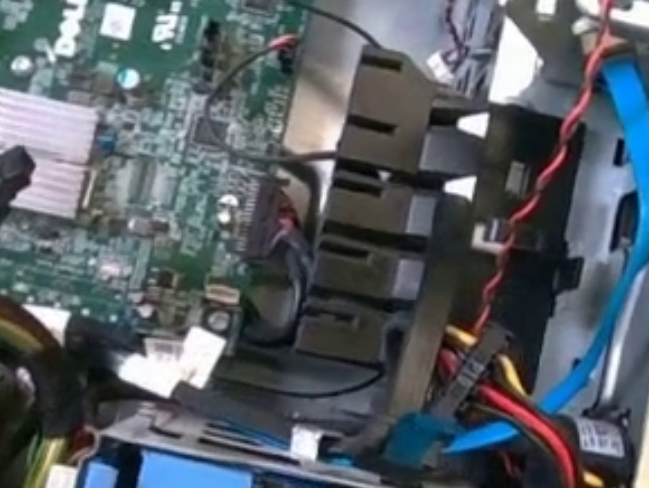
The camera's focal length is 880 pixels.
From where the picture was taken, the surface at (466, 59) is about 0.34 m away.
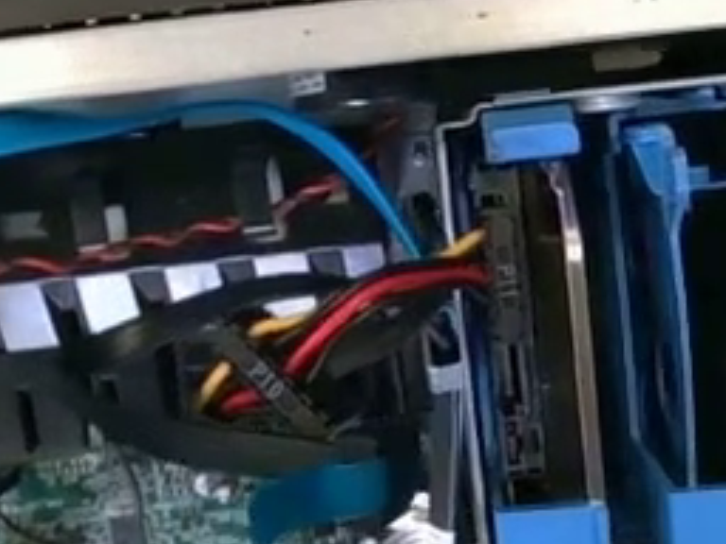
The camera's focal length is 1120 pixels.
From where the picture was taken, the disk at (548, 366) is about 0.21 m away.
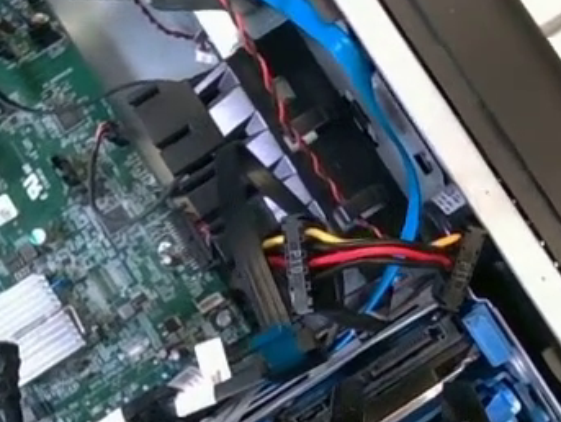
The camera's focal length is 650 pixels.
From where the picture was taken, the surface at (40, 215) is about 0.35 m away.
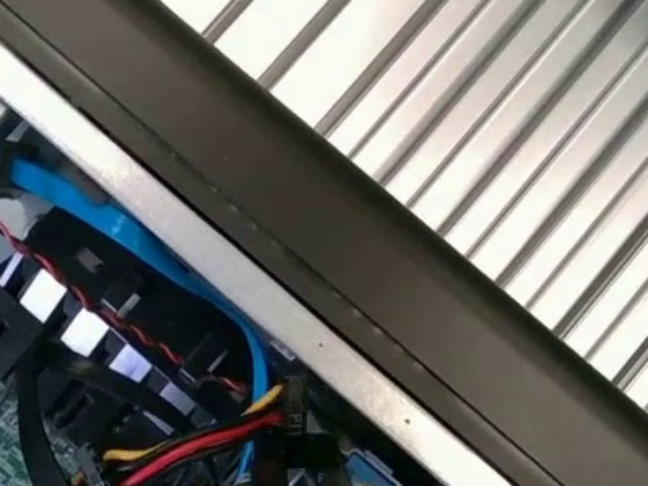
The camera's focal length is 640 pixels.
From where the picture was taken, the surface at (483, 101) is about 0.36 m away.
